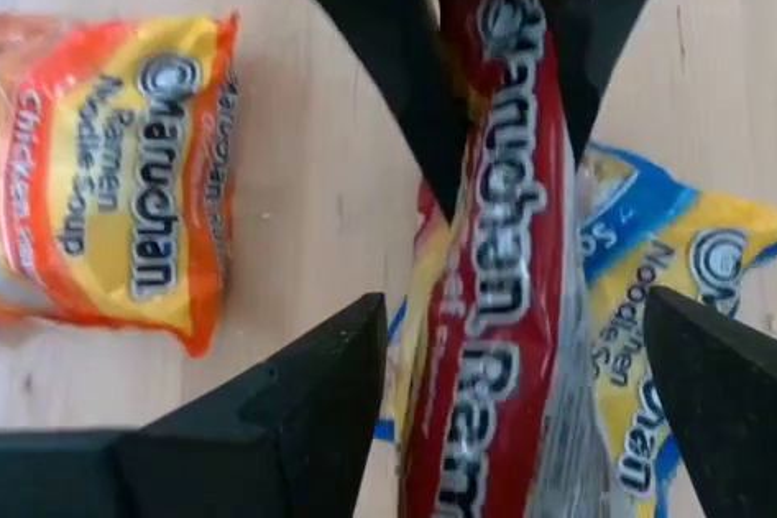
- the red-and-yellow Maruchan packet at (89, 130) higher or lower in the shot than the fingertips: higher
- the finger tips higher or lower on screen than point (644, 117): lower
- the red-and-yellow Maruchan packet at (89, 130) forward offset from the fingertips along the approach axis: 0.089m
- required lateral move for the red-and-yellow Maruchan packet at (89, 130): left
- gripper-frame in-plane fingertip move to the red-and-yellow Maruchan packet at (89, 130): 0.143m left, 0.021m up
